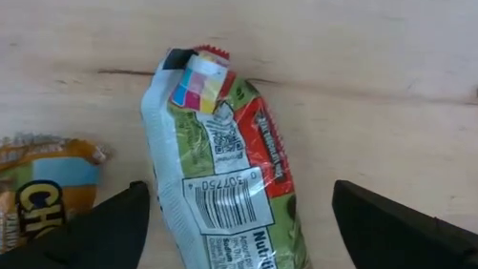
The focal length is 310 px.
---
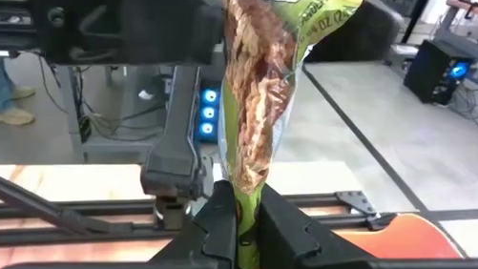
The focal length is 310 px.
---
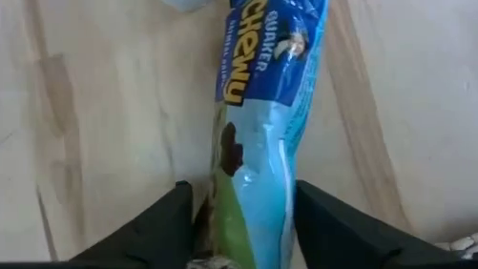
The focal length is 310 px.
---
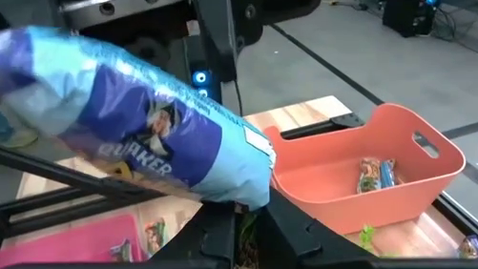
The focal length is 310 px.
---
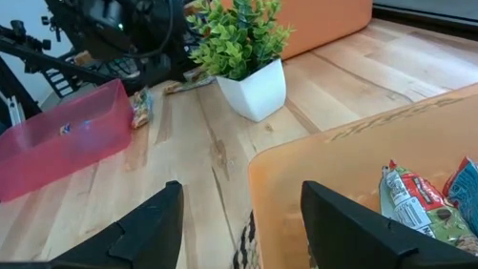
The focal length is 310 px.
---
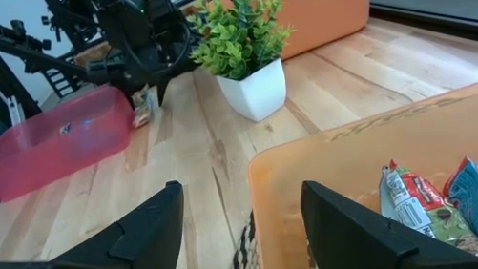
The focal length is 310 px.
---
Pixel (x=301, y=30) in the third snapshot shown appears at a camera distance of 80 mm.
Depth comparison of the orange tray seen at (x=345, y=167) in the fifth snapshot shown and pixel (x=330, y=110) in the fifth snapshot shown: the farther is pixel (x=330, y=110) in the fifth snapshot shown.
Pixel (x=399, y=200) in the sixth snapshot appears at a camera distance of 212 mm.
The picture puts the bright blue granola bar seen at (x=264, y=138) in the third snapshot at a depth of 79 mm.
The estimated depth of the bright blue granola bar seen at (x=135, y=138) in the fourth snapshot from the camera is 69 mm.
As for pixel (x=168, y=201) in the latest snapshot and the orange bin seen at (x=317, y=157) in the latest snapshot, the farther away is the orange bin seen at (x=317, y=157) in the latest snapshot.
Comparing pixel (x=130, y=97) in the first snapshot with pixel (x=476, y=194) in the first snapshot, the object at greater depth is pixel (x=476, y=194) in the first snapshot.
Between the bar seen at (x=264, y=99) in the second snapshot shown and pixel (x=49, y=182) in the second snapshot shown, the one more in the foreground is the bar seen at (x=264, y=99) in the second snapshot shown.
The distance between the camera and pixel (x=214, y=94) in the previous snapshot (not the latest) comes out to 547 mm.
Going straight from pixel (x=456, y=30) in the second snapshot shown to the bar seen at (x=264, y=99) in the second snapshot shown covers 3983 mm.
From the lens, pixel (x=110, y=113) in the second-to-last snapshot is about 460 mm away.
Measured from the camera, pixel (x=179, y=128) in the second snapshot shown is 438 mm away.
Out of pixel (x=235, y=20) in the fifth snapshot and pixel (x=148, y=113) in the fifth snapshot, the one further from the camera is pixel (x=148, y=113) in the fifth snapshot.
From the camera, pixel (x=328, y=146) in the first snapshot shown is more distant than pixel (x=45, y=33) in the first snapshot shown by 22 mm.
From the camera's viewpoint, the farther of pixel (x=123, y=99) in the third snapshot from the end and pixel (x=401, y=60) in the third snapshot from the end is pixel (x=401, y=60) in the third snapshot from the end.
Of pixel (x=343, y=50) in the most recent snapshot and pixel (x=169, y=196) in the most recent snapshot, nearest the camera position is pixel (x=169, y=196) in the most recent snapshot.
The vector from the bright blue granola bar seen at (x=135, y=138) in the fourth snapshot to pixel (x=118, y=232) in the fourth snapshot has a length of 464 mm.
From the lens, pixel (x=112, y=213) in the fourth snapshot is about 545 mm away.
